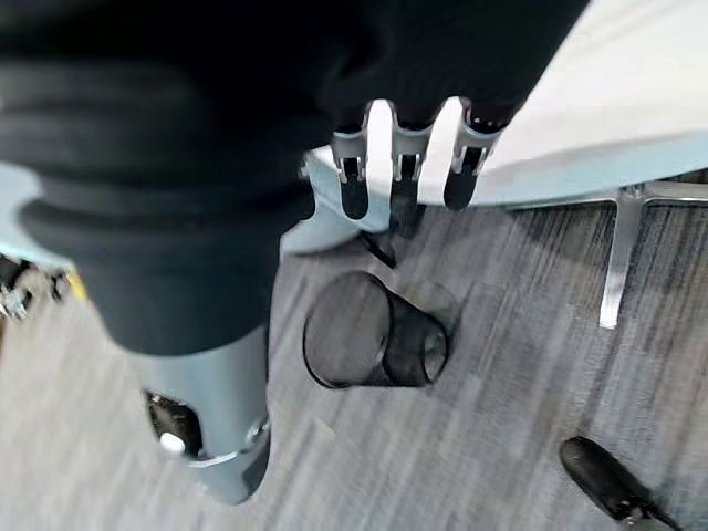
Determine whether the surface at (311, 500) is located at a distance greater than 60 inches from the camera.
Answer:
no
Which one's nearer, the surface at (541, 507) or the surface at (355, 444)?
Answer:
the surface at (541, 507)
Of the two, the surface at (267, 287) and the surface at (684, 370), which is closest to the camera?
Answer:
the surface at (267, 287)
